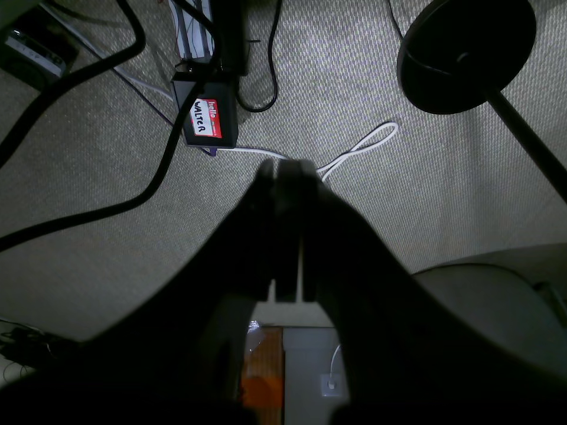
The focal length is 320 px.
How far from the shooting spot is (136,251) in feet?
3.22

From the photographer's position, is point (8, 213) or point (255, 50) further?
point (8, 213)

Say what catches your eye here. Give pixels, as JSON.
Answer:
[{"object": "looped white cable", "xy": [362, 145]}]

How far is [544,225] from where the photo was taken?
89.9cm

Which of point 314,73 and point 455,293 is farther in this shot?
point 455,293

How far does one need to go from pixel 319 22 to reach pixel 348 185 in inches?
14.54

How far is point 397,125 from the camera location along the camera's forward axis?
2.150ft

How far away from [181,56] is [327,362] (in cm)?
120.7

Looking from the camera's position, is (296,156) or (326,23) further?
(296,156)

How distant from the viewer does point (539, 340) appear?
2.935ft

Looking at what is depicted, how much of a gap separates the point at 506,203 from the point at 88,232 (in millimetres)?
1136

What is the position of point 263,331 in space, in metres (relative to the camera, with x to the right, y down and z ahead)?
(-0.090, 0.530, 1.445)

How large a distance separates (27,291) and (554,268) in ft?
6.04

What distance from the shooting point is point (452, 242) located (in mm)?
956

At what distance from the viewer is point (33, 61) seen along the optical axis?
0.55 meters

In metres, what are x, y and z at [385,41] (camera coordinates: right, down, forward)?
(0.170, -0.285, 0.533)

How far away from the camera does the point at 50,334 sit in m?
1.46

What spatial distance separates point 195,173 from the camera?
2.473ft
